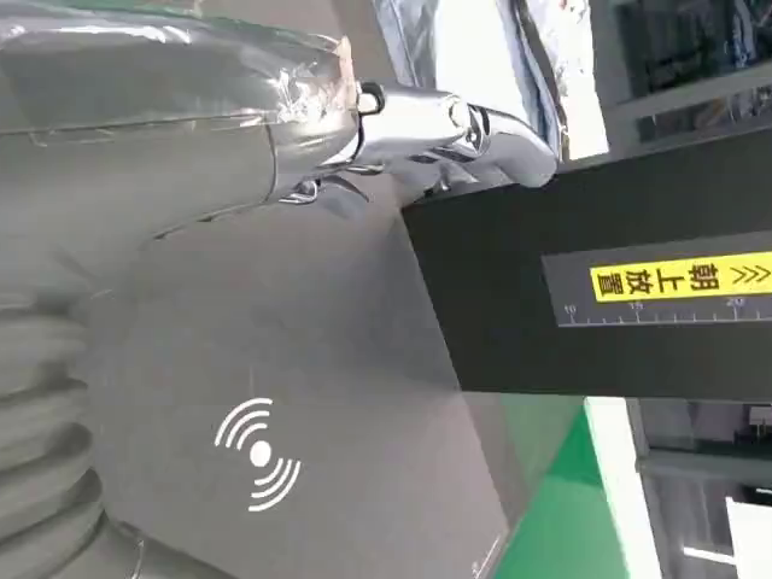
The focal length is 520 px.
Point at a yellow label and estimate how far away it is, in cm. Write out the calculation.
Position in the image: (742, 274)
Edge pixels: (686, 258), (689, 297)
Apparent size = √((689 - 686)² + (297 - 258)²) = 39 px
True size ≈ 2.0 cm
Distance from the camera = focal length · true size / apparent size = 520 · 2.0 / 39 = 26.7 cm
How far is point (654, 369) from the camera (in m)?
0.287
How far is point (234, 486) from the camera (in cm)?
23.2
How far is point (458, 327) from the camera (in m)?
0.352
